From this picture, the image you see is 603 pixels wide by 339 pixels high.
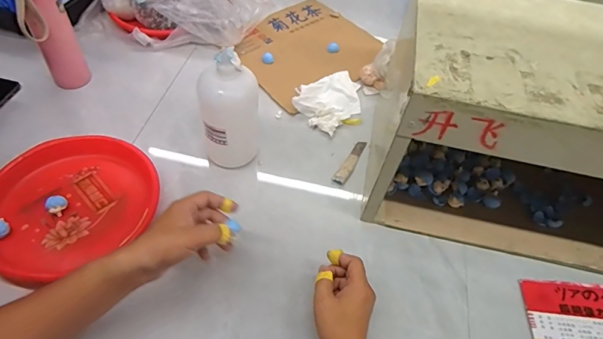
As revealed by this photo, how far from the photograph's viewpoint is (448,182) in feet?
2.207

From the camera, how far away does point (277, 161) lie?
70.8cm

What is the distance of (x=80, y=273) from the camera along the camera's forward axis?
0.440m

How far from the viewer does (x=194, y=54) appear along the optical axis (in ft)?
2.824

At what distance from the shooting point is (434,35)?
1.656 feet

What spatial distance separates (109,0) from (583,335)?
3.462ft

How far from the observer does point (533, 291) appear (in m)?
0.592

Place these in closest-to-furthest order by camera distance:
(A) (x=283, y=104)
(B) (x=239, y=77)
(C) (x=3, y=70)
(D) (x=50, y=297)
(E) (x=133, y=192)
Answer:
(D) (x=50, y=297) < (B) (x=239, y=77) < (E) (x=133, y=192) < (A) (x=283, y=104) < (C) (x=3, y=70)

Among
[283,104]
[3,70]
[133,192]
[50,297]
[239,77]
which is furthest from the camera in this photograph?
[3,70]

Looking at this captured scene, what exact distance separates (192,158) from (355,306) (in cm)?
37.3

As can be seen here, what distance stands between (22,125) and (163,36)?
0.328m

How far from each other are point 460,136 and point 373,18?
746 millimetres

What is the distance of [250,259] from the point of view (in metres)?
0.600

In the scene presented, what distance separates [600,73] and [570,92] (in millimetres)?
68

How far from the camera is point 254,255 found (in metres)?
0.605

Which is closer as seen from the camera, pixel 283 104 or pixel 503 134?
pixel 503 134

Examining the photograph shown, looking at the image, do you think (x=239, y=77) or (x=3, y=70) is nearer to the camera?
(x=239, y=77)

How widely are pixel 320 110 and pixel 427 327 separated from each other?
0.424 m

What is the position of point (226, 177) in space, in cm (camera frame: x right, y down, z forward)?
(-12.9, 1.3, 67.6)

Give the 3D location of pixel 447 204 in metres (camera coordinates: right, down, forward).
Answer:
(0.245, 0.059, 0.663)

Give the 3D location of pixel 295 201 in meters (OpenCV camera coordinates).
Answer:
(-0.010, 0.054, 0.669)

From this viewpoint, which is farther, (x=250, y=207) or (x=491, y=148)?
(x=250, y=207)

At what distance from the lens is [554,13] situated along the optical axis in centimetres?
56.3
